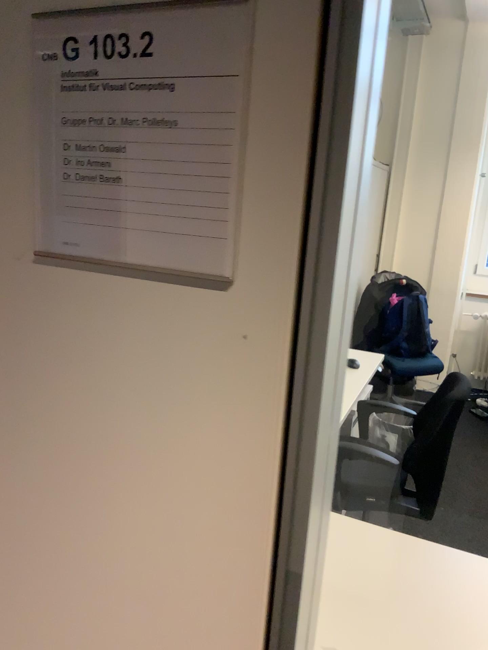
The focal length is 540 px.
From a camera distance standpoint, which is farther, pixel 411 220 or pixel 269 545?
pixel 411 220

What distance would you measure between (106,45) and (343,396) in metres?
0.75

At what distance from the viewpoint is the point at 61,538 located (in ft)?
1.94

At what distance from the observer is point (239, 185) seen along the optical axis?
44cm

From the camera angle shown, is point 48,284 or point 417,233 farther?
point 417,233

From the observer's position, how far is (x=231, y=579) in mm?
509

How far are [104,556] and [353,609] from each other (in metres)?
0.79

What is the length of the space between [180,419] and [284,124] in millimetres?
269

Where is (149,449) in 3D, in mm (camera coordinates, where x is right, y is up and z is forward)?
(-88, -125, 517)

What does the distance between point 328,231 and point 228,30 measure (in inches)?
6.9

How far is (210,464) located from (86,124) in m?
0.33

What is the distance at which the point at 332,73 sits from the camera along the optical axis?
1.29 ft

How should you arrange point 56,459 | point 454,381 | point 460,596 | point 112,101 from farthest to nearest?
point 460,596 → point 454,381 → point 56,459 → point 112,101

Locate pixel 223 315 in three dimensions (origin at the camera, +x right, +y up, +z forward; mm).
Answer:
(-16, 3, 461)

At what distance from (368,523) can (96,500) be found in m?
1.53

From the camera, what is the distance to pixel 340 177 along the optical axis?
402 mm

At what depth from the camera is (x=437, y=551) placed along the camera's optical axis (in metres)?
1.35

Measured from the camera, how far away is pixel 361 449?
81.9 inches

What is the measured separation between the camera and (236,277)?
45cm

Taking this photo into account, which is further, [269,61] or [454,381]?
[454,381]

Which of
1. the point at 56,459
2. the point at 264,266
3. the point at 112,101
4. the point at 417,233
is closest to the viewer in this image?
the point at 264,266

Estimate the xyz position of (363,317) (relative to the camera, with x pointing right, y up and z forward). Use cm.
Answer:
(43, 0, 195)

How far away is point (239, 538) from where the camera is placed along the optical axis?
0.50 metres
